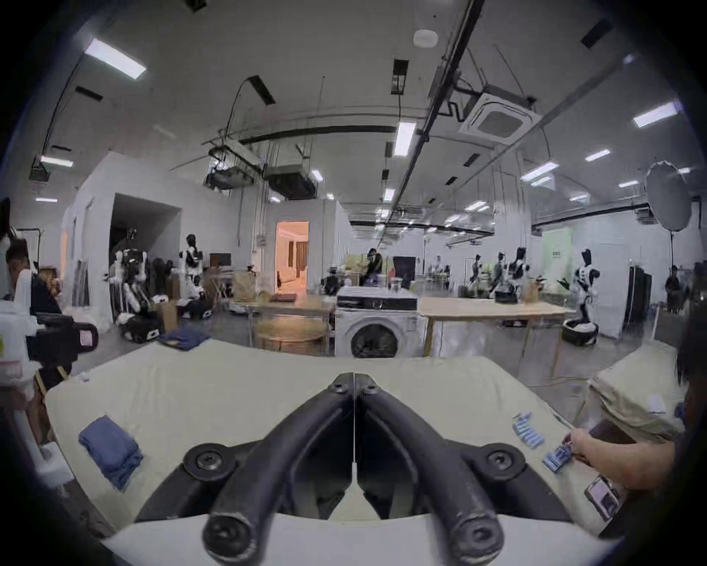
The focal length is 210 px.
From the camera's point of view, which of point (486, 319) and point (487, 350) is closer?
point (486, 319)

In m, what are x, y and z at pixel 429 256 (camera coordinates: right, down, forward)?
(2.909, -1.029, 7.603)

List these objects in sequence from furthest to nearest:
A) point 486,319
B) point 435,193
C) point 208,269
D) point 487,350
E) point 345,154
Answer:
1. point 435,193
2. point 345,154
3. point 208,269
4. point 487,350
5. point 486,319

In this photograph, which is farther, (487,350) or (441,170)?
(441,170)

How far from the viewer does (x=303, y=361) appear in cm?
101.1

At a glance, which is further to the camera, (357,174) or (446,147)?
(357,174)

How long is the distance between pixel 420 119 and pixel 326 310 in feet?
14.186

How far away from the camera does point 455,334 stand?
10.625 ft

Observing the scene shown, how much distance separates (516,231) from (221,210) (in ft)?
29.039

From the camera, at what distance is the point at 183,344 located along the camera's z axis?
88.9 centimetres

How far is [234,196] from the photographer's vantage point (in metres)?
5.582

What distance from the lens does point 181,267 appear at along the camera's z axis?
2.917m

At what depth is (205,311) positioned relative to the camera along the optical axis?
10.458 ft

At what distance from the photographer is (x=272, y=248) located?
6.405 meters

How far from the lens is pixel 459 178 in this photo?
303.83 inches

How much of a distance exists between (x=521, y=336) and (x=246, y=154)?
6.398 meters

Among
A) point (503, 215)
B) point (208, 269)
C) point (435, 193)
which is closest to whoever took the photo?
point (208, 269)

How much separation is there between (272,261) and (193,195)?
3221 mm

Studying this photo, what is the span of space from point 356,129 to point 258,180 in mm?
3806

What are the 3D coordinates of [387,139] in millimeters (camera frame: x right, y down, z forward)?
(1094, -4679, 5734)

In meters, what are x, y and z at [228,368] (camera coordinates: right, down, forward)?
(-0.589, 0.400, 0.821)

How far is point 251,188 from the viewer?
561.1 cm

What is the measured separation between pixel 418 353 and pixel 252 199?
6.342 m
